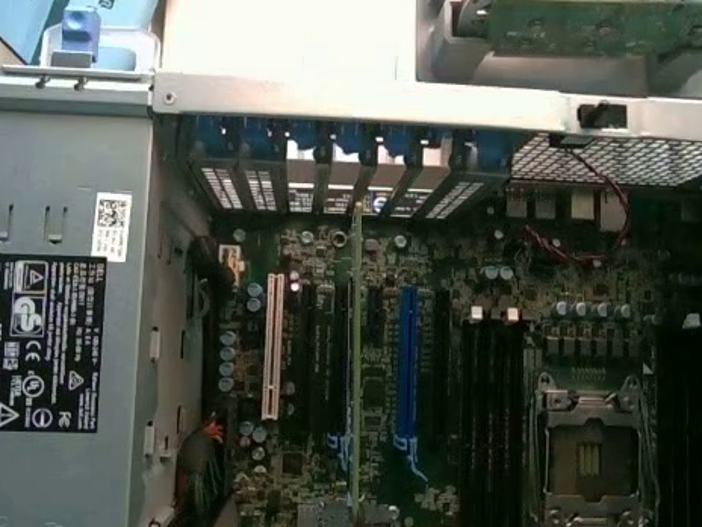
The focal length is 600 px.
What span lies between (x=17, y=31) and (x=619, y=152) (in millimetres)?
354

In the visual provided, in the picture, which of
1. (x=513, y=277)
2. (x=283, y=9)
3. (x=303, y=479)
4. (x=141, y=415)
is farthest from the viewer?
(x=283, y=9)

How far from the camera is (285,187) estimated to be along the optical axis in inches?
12.13

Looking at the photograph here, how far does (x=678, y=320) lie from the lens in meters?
0.383

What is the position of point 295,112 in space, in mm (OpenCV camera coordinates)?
(-21, -56, 226)

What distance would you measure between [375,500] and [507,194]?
202mm

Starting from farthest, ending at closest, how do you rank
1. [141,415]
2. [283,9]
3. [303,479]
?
[283,9]
[303,479]
[141,415]

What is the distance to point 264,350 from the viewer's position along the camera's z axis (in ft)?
1.175

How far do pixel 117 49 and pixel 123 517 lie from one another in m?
0.192

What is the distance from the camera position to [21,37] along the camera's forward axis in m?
0.362

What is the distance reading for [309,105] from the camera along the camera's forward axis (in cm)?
22.7

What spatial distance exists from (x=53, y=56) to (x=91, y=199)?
0.059 metres

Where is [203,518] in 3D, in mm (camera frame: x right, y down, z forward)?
(-69, 119, 268)

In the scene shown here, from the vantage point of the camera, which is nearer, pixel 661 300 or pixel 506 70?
pixel 661 300

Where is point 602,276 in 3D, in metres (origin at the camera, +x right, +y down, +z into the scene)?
(0.160, 0.008, 0.384)

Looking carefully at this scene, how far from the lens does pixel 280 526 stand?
1.135 feet

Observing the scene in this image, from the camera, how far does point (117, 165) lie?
0.222m

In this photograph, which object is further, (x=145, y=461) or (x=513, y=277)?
(x=513, y=277)

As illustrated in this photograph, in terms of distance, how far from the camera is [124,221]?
22.0cm

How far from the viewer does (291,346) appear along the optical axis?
36.0 centimetres

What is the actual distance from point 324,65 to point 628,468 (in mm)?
324

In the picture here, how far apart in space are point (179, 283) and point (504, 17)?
0.792 feet

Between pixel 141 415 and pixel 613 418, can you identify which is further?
pixel 613 418
